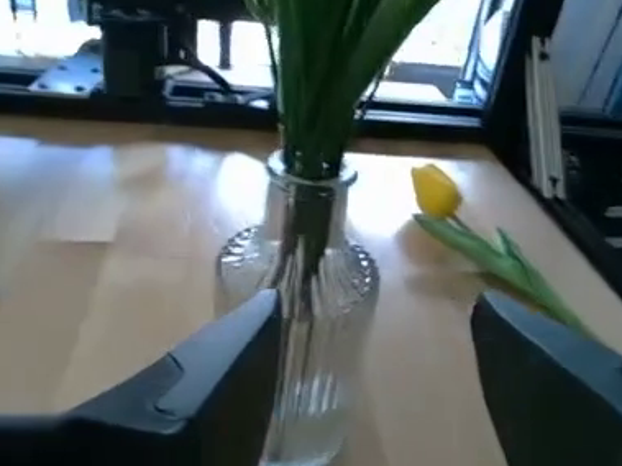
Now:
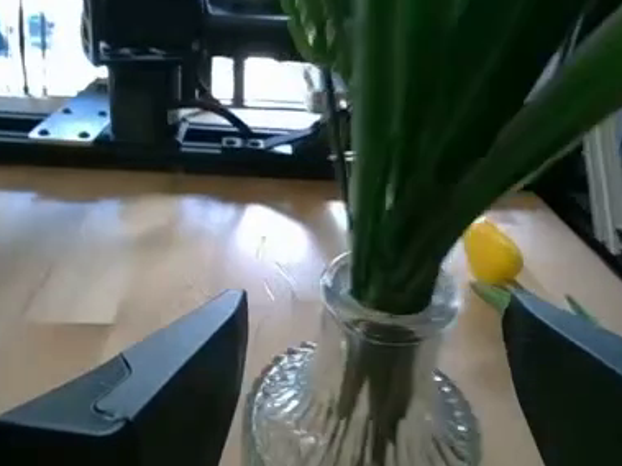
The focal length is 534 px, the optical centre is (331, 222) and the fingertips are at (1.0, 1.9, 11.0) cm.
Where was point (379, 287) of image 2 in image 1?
[302, 160]
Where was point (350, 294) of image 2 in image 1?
[285, 171]
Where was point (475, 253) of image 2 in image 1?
[421, 191]
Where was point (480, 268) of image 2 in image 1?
[425, 203]
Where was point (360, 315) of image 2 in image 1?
[286, 183]
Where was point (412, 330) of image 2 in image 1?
[327, 188]
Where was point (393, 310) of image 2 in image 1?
[313, 177]
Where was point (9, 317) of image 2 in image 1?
[24, 236]
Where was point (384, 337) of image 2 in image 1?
[309, 195]
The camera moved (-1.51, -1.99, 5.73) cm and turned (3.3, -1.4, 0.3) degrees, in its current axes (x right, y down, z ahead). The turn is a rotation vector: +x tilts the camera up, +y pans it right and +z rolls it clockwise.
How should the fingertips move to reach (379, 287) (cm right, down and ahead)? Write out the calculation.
Match in image 1: (302, 160)
Lens distortion: small
With the camera's turn undone = (302, 160) rotated by (-3.3, 1.4, -0.3) degrees = (315, 191)
Parallax in y = 191 - 287 = -96 px
Pixels from centre = 191 - 222 = -31 px
Depth = (focal length * move down - pixels from centre * move ahead) / parallax = (534 * (-1.99) - (-31) * 5.73) / (-96) = (-1062.66 - (-177.63)) / (-96) = -885.03 / (-96) = 9.2 cm
Right of the camera = (x - centre x) * depth / focal length = (379 - 331) * 9.2 / 534 = 0.8 cm
Down from the camera = (y - centre y) * depth / focal length = (287 - 222) * 9.2 / 534 = 1.1 cm
Offset = (right, down, depth) - fingertips = (0.8, 1.1, 9.2) - (1.0, 1.9, 11.0) = (-0.2, -0.8, -1.8) cm
Between the fingers? maybe
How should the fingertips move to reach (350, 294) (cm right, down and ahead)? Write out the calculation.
Match in image 1: (285, 171)
Lens distortion: small
With the camera's turn undone = (285, 171) rotated by (-3.3, 1.4, -0.3) degrees = (298, 202)
Parallax in y = 202 - 294 = -92 px
Pixels from centre = 202 - 222 = -20 px
Depth = (focal length * move down - pixels from centre * move ahead) / parallax = (534 * (-1.99) - (-20) * 5.73) / (-92) = (-1062.66 - (-114.6)) / (-92) = -948.06 / (-92) = 10.3 cm
Right of the camera = (x - centre x) * depth / focal length = (350 - 331) * 10.3 / 534 = 0.4 cm
Down from the camera = (y - centre y) * depth / focal length = (294 - 222) * 10.3 / 534 = 1.4 cm
Offset = (right, down, depth) - fingertips = (0.4, 1.4, 10.3) - (1.0, 1.9, 11.0) = (-0.6, -0.5, -0.7) cm
Between the fingers? yes
